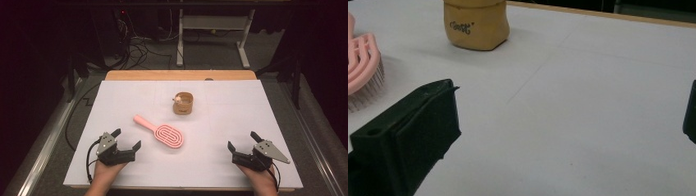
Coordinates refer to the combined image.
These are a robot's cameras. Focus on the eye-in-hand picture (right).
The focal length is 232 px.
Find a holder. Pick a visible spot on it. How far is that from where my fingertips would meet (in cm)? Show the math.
Where the fingertips would meet: at (569, 94), depth ≈ 11.2 cm
Holder: at (476, 14), depth ≈ 27.6 cm
Ahead = object depth - fingertip depth = 27.6 - 11.2 = 16.4 cm
Right of the fingertips ≈ -9.8 cm
Down from the fingertips ≈ -8.6 cm
Straight-line distance = √(ahead² + right² + down²) = √(16.4² + (-9.8)² + (-8.6)²) = 21.0 cm
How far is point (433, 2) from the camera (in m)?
0.499
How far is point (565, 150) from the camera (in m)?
0.170
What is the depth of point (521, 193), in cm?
14.2
